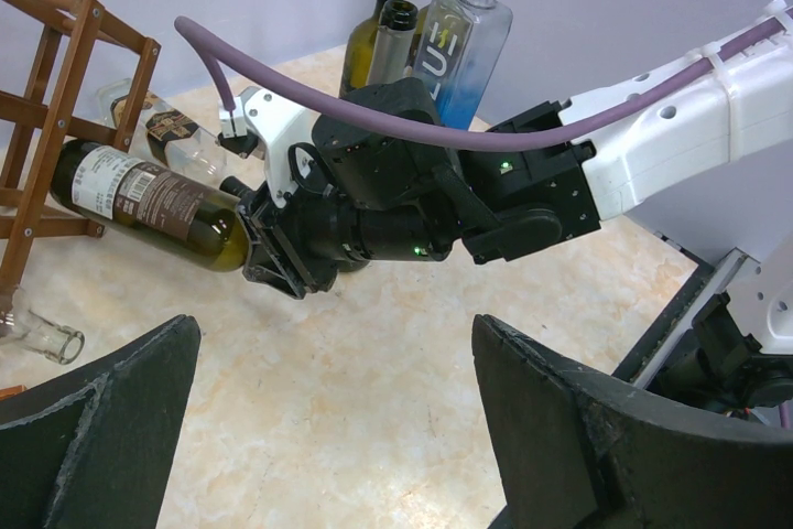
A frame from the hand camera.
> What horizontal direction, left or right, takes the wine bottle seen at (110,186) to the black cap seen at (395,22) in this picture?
right
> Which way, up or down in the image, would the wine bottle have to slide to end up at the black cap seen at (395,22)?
up
